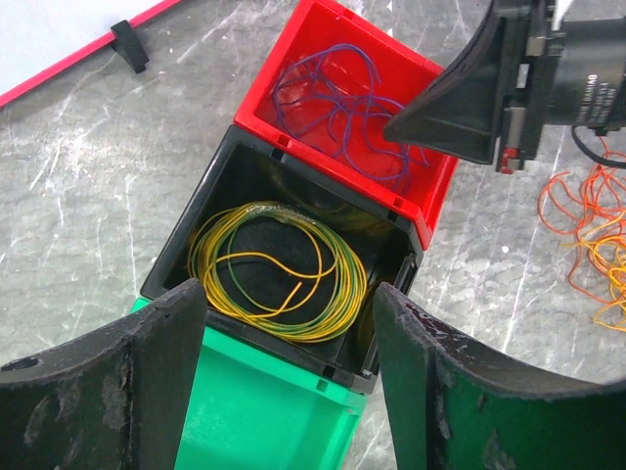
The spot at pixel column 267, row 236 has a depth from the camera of 34 centimetres.
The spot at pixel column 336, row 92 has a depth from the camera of 38 centimetres.
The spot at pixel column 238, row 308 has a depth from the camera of 31 centimetres.
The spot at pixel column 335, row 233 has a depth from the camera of 35 centimetres.
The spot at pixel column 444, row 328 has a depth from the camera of 10 centimetres.
